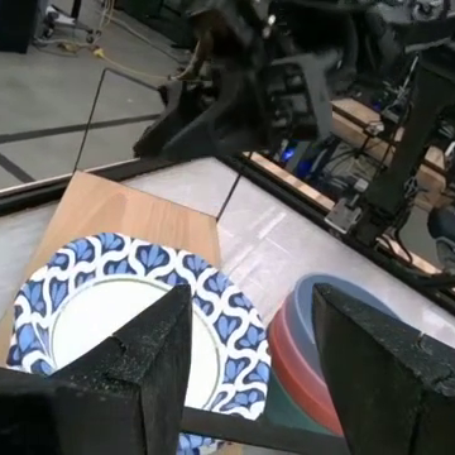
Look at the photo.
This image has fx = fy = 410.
The planar move that aligns the end effector with the red bowl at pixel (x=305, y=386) is six centimetres to the right and seventeen centimetres down.
The along-axis distance from the fingertips to the red bowl works out to sixteen centimetres.
